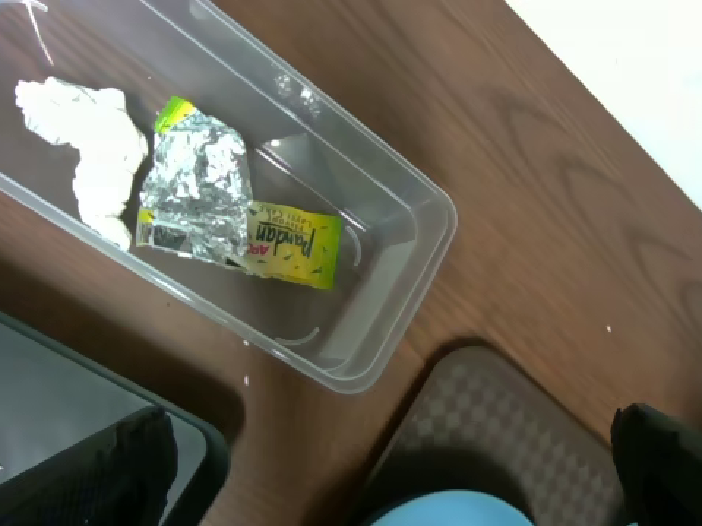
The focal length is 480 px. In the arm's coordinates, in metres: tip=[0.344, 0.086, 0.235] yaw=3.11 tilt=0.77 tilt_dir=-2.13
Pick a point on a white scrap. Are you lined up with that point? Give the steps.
White scrap: at (73, 114)
Spot straight below the gripper: (225, 377)
Offset right in the image ≈ -0.097 m
Offset up in the image ≈ 0.144 m
Image right, in the arm's axes = (cos(yaw), sin(yaw)) = (cos(3.11), sin(3.11)) = (-1.000, 0.032)
Image up, in the arm's axes = (-sin(yaw), cos(yaw)) = (-0.032, -1.000)
Move = offset right * image right + offset up * image up = -0.097 * (-1.000, 0.032) + 0.144 * (-0.032, -1.000) = (0.092, -0.147) m
Goal = tip + move = (0.344, 0.086) + (0.092, -0.147) = (0.436, -0.061) m
Distance to move = sqrt(0.092^2 + (-0.147)^2) = 0.173 m
Lined up (within 0.02 m)? 0.173 >= 0.02, so no
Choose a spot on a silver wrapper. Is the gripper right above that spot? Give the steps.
Silver wrapper: at (198, 184)
Spot straight below the gripper: (225, 377)
Offset right in the image ≈ -0.029 m
Offset up in the image ≈ 0.116 m
Image right, in the arm's axes = (cos(yaw), sin(yaw)) = (cos(3.11), sin(3.11)) = (-1.000, 0.032)
Image up, in the arm's axes = (-sin(yaw), cos(yaw)) = (-0.032, -1.000)
Move = offset right * image right + offset up * image up = -0.029 * (-1.000, 0.032) + 0.116 * (-0.032, -1.000) = (0.025, -0.117) m
Goal = tip + move = (0.344, 0.086) + (0.025, -0.117) = (0.369, -0.031) m
Distance to move = sqrt(0.025^2 + (-0.117)^2) = 0.120 m
Lined up (within 0.02 m)? 0.120 >= 0.02, so no
